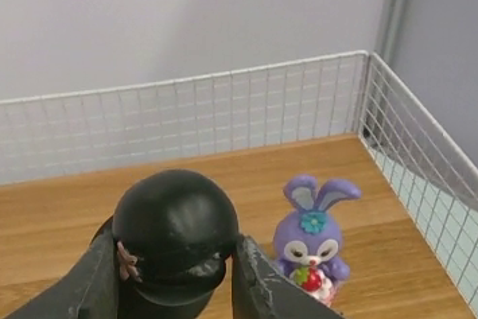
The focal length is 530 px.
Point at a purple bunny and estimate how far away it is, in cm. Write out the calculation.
Location: (307, 238)
Endpoints: (278, 227), (340, 236)
Size in the image = sqrt((340 - 278)**2 + (236 - 227)**2) = 63 px
Actual size ~ 3.3 cm
Distance = focal length * actual size / size in the image = 530 * 3.3 / 63 = 27.8 cm
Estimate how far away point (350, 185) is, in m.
0.252
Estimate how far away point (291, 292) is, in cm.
9.9
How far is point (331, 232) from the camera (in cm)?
27.5
